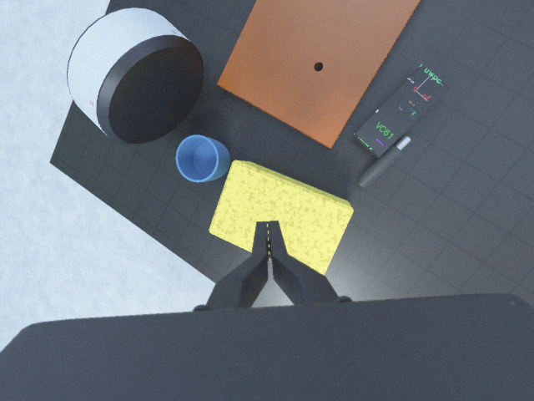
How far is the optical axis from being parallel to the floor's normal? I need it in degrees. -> 15°
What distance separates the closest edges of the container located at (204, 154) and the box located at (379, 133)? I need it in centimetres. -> 10 cm
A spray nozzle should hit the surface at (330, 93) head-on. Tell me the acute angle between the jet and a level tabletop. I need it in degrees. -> 90°
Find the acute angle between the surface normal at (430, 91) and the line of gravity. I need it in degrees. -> 0°
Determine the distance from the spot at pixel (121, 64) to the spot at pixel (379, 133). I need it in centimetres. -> 16 cm
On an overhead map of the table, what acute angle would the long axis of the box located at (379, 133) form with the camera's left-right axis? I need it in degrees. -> 47°
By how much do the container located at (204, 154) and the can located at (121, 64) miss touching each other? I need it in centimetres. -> 2 cm
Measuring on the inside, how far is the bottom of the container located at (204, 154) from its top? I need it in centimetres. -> 2 cm
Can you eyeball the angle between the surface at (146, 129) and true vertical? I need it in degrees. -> 0°
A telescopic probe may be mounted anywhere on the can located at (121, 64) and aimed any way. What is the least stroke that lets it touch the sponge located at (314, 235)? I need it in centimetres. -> 7 cm
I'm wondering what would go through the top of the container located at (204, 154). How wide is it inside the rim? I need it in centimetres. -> 3 cm
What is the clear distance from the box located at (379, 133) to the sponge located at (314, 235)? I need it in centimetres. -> 4 cm
